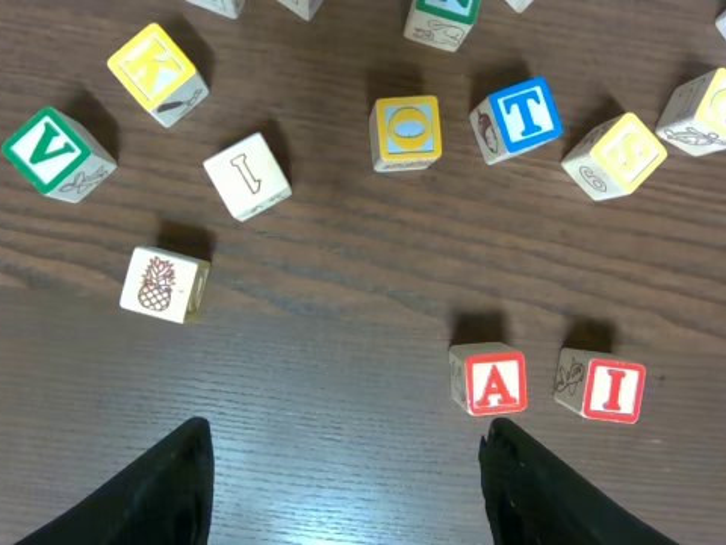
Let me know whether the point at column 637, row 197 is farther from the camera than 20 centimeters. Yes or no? yes
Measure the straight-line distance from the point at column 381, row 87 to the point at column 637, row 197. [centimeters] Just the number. 15.4
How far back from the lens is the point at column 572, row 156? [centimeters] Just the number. 26.3
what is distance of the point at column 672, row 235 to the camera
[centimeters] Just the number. 28.0
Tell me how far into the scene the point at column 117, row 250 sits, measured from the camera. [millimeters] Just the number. 249
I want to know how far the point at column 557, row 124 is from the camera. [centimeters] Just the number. 23.9
